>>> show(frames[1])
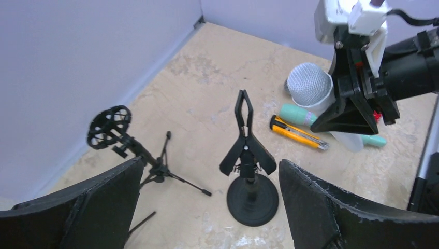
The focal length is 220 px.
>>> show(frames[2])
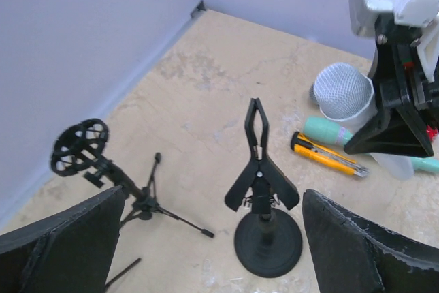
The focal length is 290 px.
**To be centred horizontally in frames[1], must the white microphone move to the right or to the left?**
Left.

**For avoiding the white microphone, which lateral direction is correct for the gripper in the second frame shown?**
Left.

